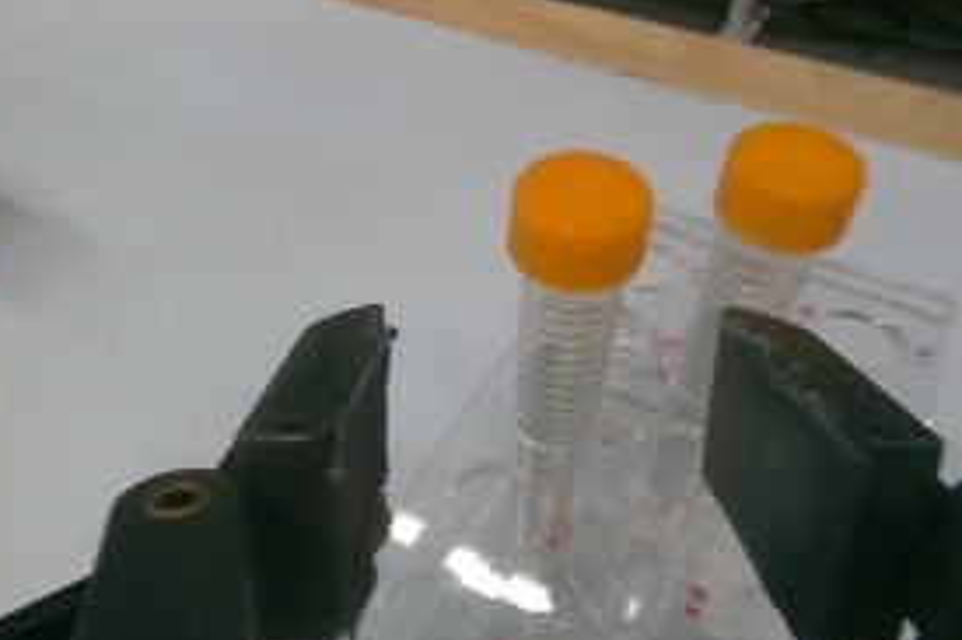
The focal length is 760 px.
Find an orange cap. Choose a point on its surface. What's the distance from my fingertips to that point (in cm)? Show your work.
Where the fingertips would meet: pixel (533, 385), depth: about 11.2 cm
Orange cap: pixel (582, 197), depth: about 10.9 cm
Ahead = object depth - fingertip depth = 10.9 - 11.2 = -0.3 cm
Right of the fingertips: about 0.7 cm
Down from the fingertips: about -2.7 cm
Distance = sqrt(ahead^2 + right^2 + down^2) = sqrt((-0.3)^2 + 0.7^2 + (-2.7)^2) = 2.8 cm
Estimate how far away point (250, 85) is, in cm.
36.2
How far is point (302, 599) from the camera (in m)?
0.077
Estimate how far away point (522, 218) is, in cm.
10.9
